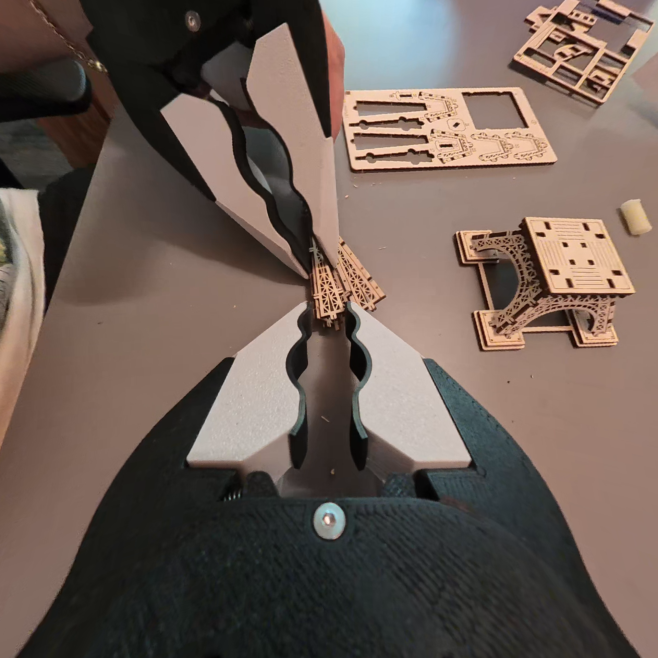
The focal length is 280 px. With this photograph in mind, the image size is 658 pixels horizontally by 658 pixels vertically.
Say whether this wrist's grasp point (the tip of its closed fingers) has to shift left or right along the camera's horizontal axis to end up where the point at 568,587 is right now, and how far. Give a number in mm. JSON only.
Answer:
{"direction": "right", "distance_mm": 39}

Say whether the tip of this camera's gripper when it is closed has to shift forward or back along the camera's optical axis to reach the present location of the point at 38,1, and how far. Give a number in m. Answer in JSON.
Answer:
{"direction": "forward", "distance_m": 0.020}

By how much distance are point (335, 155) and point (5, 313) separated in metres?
0.26

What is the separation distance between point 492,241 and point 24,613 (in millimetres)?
293

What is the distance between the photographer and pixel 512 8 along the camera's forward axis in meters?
0.30

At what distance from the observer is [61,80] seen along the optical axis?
0.28 metres

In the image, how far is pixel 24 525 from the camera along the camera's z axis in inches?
4.94

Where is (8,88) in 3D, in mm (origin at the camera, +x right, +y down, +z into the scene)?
(-309, -232, 266)

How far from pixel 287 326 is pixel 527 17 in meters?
0.43

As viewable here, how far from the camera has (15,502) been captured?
128mm

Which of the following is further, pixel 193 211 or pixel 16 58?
pixel 16 58

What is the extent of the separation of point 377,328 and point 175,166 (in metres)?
0.12

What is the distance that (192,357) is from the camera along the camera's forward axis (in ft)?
0.51

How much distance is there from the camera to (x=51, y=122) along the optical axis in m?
0.64

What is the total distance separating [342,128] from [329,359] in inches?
7.56

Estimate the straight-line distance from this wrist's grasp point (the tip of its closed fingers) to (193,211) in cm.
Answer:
11.9

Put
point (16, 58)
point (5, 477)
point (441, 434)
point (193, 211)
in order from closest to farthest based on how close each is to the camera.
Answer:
1. point (441, 434)
2. point (5, 477)
3. point (193, 211)
4. point (16, 58)

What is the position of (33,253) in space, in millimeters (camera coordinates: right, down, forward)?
(-246, -63, 230)

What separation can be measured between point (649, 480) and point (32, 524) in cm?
30.4

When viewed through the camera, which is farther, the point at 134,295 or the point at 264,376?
the point at 134,295

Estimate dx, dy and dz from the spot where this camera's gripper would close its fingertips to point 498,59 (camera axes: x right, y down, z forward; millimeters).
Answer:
(162, -245, 112)

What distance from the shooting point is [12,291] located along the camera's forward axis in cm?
20.1

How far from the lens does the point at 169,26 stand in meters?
0.11

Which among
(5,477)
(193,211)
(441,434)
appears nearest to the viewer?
(441,434)

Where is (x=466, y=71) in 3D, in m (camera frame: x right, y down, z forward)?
(0.128, -0.239, 0.257)

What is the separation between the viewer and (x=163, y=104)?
0.401ft

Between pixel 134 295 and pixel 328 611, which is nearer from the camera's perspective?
pixel 328 611
